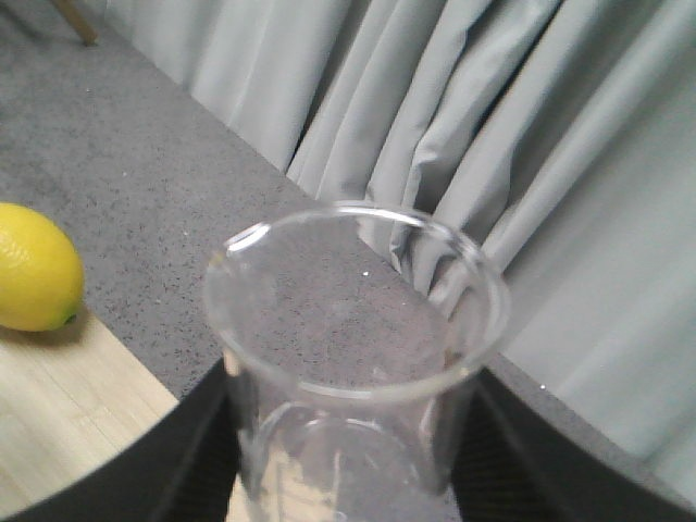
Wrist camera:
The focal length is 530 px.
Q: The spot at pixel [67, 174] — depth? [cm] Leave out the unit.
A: 49.6
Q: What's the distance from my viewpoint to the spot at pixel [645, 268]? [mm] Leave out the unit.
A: 480
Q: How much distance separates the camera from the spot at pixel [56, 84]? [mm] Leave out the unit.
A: 605
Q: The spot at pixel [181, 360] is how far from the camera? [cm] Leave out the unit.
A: 38.8
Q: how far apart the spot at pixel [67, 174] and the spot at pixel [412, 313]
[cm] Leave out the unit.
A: 46.2
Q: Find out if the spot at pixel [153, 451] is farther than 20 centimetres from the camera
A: no
